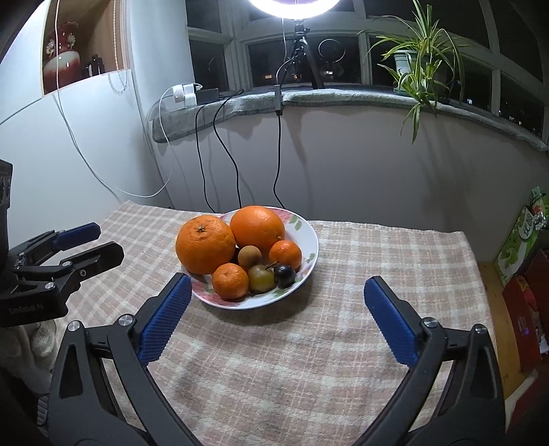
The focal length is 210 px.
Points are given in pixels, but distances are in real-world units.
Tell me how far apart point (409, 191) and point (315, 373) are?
0.442 m

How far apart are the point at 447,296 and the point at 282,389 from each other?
0.221m

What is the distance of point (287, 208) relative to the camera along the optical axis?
572mm

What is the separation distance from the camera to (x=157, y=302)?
7.6 cm

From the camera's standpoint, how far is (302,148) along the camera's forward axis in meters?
0.458

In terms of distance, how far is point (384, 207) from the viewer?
476 mm

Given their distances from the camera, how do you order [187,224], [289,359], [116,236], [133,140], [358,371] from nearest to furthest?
1. [358,371]
2. [289,359]
3. [187,224]
4. [116,236]
5. [133,140]

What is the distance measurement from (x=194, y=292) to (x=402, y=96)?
52.6cm

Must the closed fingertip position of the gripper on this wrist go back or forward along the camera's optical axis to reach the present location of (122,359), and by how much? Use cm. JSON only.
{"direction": "back", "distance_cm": 8.8}

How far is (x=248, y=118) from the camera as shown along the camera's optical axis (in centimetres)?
45.0

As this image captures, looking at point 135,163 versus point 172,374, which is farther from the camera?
point 135,163

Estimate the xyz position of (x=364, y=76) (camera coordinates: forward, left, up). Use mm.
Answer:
(862, -464, 742)

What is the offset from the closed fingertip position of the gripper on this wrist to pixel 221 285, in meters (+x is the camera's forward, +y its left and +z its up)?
(0.072, 0.056, -0.032)

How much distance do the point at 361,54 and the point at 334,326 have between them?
47.30 inches

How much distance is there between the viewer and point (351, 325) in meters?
0.193

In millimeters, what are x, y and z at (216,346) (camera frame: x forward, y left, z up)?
(189, 64, -139)

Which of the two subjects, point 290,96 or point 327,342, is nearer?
point 327,342

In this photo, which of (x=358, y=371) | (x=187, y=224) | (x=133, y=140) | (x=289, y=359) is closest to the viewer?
(x=358, y=371)

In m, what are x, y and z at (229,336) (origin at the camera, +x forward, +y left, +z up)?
(0.200, 0.051, -0.129)

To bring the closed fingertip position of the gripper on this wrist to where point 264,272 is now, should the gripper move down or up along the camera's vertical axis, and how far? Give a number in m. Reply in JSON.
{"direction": "down", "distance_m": 0.023}

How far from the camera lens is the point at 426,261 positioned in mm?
238

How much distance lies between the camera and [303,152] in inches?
18.30

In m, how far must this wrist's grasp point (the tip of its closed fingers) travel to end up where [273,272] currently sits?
0.100

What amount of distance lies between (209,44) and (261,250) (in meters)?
1.133

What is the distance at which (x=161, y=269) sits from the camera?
290mm

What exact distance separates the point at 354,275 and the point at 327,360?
0.115m

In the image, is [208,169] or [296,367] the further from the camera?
[208,169]
